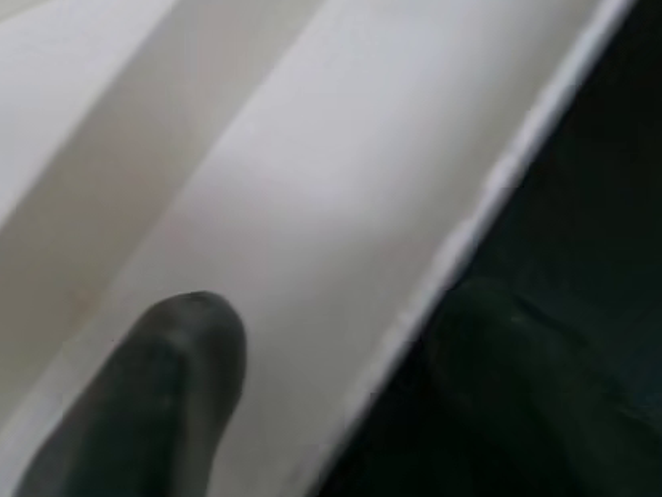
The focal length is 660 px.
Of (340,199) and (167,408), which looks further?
(340,199)

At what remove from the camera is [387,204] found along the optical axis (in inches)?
5.03

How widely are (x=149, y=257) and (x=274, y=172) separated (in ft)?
0.107

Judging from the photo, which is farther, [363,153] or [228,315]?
[363,153]

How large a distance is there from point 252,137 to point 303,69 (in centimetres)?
2.1

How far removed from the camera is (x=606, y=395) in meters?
0.068

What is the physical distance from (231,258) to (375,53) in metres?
0.059

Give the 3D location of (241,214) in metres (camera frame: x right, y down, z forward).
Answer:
(-0.019, -0.007, 0.136)

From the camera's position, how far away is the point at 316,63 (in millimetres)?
151

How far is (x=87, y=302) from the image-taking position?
127 mm

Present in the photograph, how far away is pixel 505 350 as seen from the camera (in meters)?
0.077

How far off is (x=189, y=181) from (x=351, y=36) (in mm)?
52

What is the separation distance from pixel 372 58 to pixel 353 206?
4.0 cm

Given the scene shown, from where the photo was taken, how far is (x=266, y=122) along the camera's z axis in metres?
0.146

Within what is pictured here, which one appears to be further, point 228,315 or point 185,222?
point 185,222

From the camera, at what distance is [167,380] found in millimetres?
66

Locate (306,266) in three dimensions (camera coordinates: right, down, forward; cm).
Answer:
(-0.5, 0.4, 12.5)

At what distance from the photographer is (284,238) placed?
130 millimetres

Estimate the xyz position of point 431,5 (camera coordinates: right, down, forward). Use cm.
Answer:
(2.3, -5.6, 15.2)

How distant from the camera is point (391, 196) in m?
0.129

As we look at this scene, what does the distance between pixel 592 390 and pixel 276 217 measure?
0.079 metres
